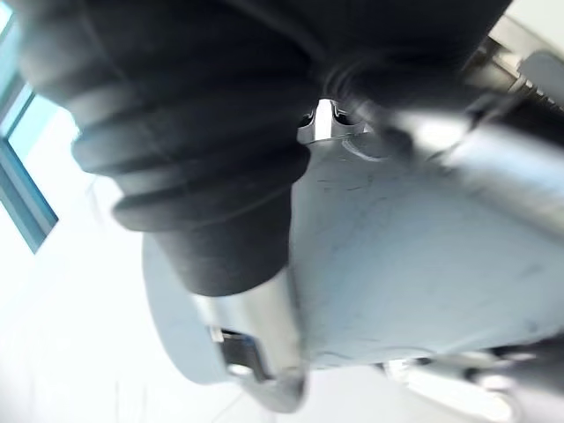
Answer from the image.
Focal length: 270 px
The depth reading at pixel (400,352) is 6.5cm.
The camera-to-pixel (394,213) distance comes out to 6.7cm.
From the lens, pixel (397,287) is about 6.6cm away.
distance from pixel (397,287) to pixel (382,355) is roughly 1.8cm
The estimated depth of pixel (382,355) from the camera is 6.7cm.
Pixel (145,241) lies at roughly 7.8cm from the camera.
